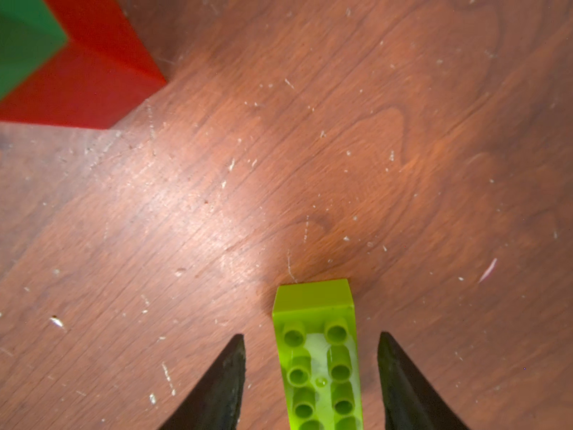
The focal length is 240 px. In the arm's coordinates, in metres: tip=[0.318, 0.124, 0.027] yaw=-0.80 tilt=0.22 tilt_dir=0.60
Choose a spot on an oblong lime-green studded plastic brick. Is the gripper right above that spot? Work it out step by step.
Oblong lime-green studded plastic brick: at (317, 373)
Where the gripper would land: (315, 348)
Error right in the image ≈ 0.001 m
Error up in the image ≈ -0.005 m
Image right, in the arm's axes = (cos(yaw), sin(yaw)) = (cos(-0.80), sin(-0.80)) = (0.697, -0.717)
Image up, in the arm's axes = (-sin(yaw), cos(yaw)) = (0.717, 0.697)
Move = error right × image right + error up × image up = 0.001 × (0.697, -0.717) + (-0.005) × (0.717, 0.697) = (-0.003, -0.004) m
New position = tip + move = (0.318, 0.124) + (-0.003, -0.004) = (0.315, 0.120) m
Distance to move = √((-0.003)² + (-0.004)²) = 0.005 m
Lined up (within 0.02 m)? 0.005 < 0.02, so yes
